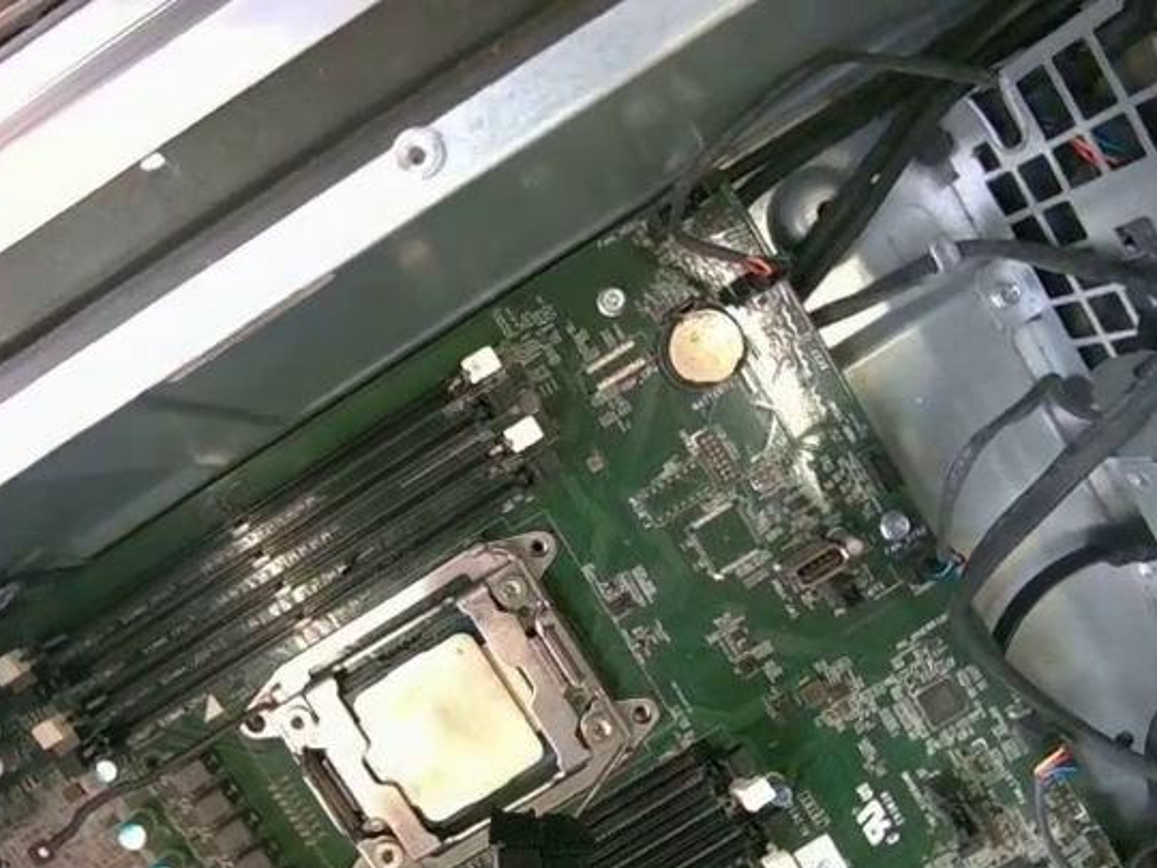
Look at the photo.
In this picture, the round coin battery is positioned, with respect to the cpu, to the right.
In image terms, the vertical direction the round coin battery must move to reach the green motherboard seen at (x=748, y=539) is down.
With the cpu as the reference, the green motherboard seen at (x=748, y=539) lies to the right in the picture.
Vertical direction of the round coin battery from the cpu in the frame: up
